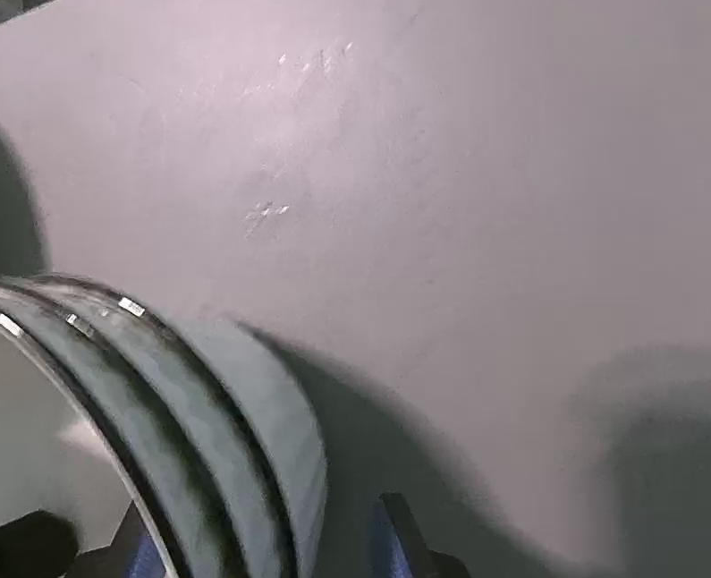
Measure pixel (591, 256) to pixel (659, 230), straight line. (Unit: inches)
approx 0.7 in

Measure pixel (29, 6) to pixel (544, 254), straight line. (Unit: inches)
approx 21.3 in

Measure pixel (440, 106) to pixel (396, 243), straight line. (Unit: inches)
approx 1.4 in

